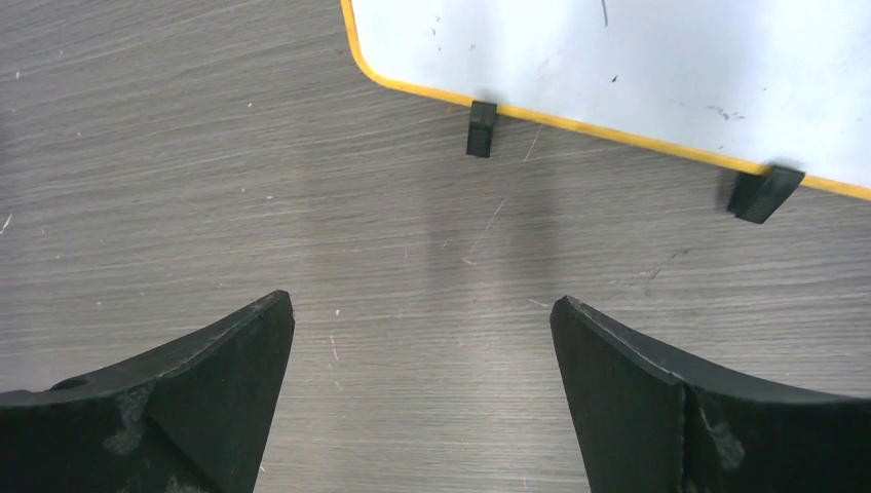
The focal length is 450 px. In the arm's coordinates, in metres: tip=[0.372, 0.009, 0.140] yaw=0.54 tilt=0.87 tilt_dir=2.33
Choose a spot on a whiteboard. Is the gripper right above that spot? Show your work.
Whiteboard: pixel (721, 82)
Where the gripper would land: (477, 274)
Error right in the image ≈ 0.112 m
Error up in the image ≈ 0.088 m
Image right, in the arm's axes = (cos(yaw), sin(yaw)) = (cos(0.54), sin(0.54)) = (0.858, 0.514)
Image up, in the arm's axes = (-sin(yaw), cos(yaw)) = (-0.514, 0.858)
Move = error right * image right + error up * image up = 0.112 * (0.858, 0.514) + 0.088 * (-0.514, 0.858) = (0.051, 0.133) m
Goal = tip + move = (0.372, 0.009) + (0.051, 0.133) = (0.423, 0.142) m
Length of the move = sqrt(0.051^2 + 0.133^2) = 0.142 m
Lined up (within 0.02 m)? 0.142 >= 0.02, so no
